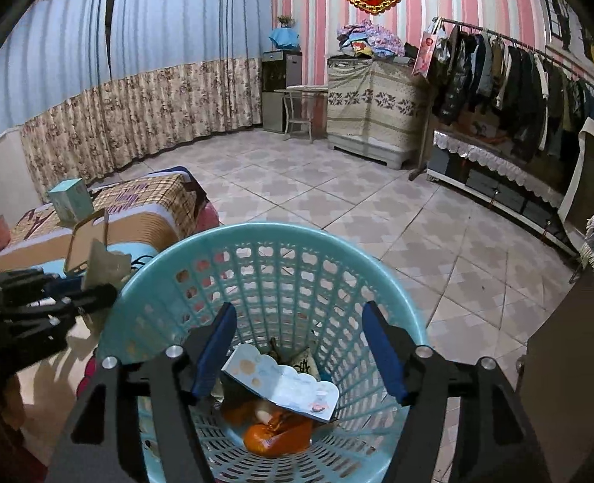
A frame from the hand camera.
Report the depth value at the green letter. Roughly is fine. There isn't a green letter in this view.
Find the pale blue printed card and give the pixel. column 286, row 386
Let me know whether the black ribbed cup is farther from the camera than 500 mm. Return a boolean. I can't tell, because I don't see any black ribbed cup.
